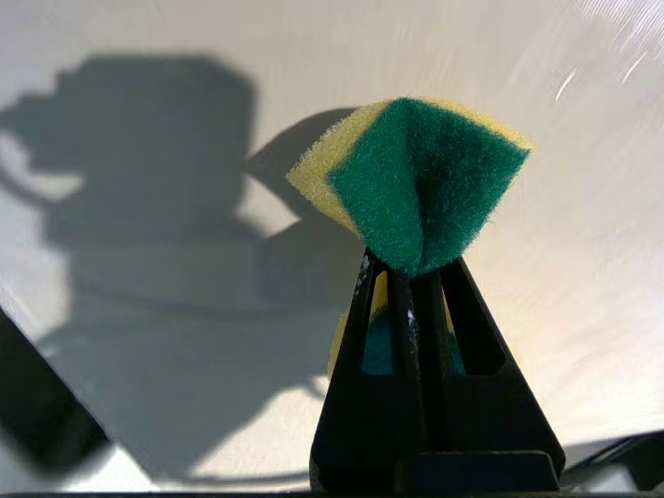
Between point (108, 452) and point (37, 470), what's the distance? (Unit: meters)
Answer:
~0.044 m
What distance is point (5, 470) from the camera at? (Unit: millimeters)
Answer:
Close to 325 mm.
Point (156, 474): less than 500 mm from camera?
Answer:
Yes
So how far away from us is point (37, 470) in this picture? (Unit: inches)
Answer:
Point (37, 470) sits about 13.0 in away.
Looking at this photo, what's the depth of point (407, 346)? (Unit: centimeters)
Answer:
Estimated at 8.7 cm.
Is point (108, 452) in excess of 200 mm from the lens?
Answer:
Yes
